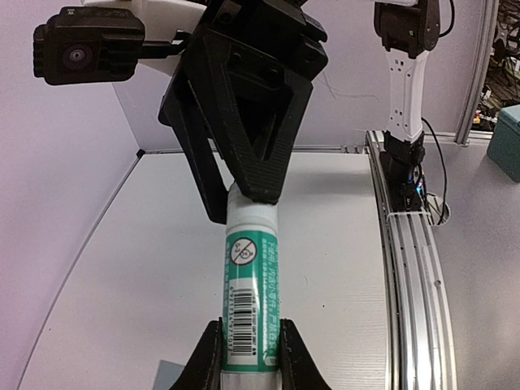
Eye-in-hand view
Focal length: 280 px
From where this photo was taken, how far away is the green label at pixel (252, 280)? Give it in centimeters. 9 centimeters.
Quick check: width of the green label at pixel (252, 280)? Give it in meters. 0.02 meters.
